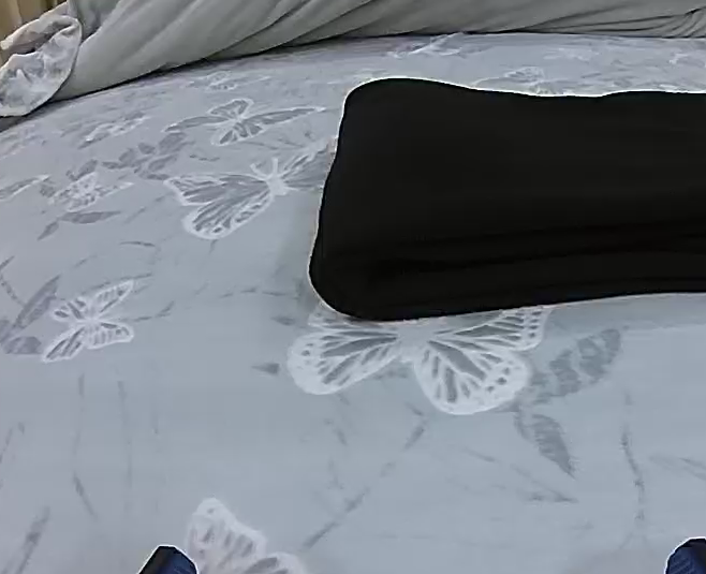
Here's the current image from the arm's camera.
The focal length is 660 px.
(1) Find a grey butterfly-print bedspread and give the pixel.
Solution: (2,409)
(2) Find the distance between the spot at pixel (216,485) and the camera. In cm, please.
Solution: 22.2 cm
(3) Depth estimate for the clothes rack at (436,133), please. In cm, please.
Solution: can't see any clothes rack
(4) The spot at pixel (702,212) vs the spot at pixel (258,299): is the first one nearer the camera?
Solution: yes
